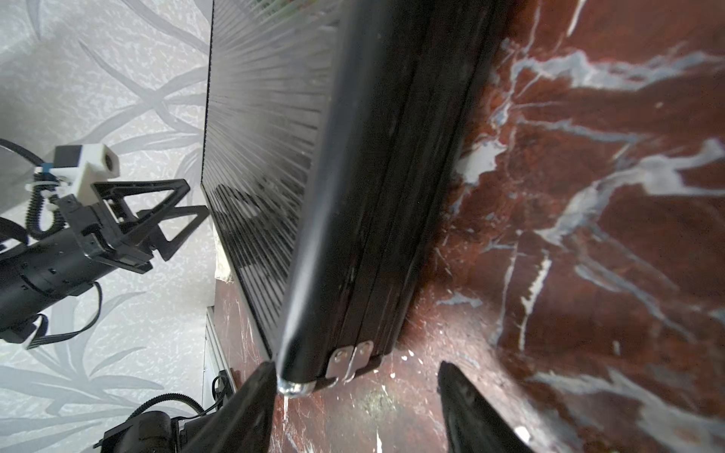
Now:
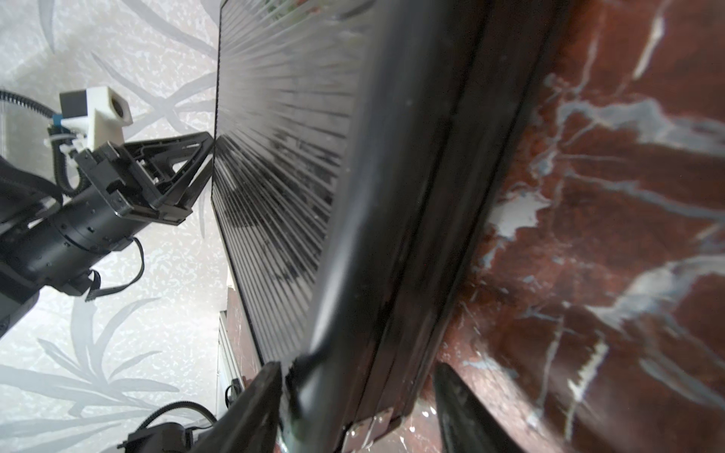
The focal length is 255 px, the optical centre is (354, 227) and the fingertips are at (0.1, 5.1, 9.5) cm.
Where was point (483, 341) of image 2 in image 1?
[453, 279]
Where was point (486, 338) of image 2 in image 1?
[456, 276]
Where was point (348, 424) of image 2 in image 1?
[331, 350]
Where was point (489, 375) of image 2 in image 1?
[458, 309]
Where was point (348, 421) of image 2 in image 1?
[332, 344]
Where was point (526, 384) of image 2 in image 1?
[488, 308]
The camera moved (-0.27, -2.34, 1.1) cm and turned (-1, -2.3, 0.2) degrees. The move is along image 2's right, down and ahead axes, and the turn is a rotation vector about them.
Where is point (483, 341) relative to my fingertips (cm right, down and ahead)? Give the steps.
Match in image 1: (453, 279)
Lens distortion: small
Corrected for the turn = (453, 279) rotated by (1, 2.3, -0.2) degrees = (465, 275)
Disparity in y = 275 - 341 = -66 px
Pixels from centre = 275 - 227 = 48 px
Depth = (focal length * move down - pixels from centre * move ahead) / disparity = (255 * (-2.34) - 48 * 1.1) / (-66) = (-596.7 - 52.8) / (-66) = -649.5 / (-66) = 9.8 cm
Right of the camera ≈ 5.0 cm
Down from the camera ≈ 4.1 cm
From the fingertips = (right, down, depth) - fingertips = (5.0, 4.1, 9.8) - (0.1, 5.1, 9.5) = (4.9, -1.0, 0.3) cm
Between the fingers? maybe
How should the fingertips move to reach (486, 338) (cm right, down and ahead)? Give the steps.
Match in image 1: (456, 276)
Lens distortion: small
Corrected for the turn = (456, 276) rotated by (1, 2.3, -0.2) degrees = (468, 272)
Disparity in y = 272 - 338 = -66 px
Pixels from centre = 272 - 227 = 45 px
Depth = (focal length * move down - pixels from centre * move ahead) / disparity = (255 * (-2.34) - 45 * 1.1) / (-66) = (-596.7 - 49.5) / (-66) = -646.2 / (-66) = 9.8 cm
Right of the camera ≈ 5.1 cm
Down from the camera ≈ 4.0 cm
From the fingertips = (right, down, depth) - fingertips = (5.1, 4.0, 9.8) - (0.1, 5.1, 9.5) = (5.0, -1.1, 0.3) cm
Between the fingers? no
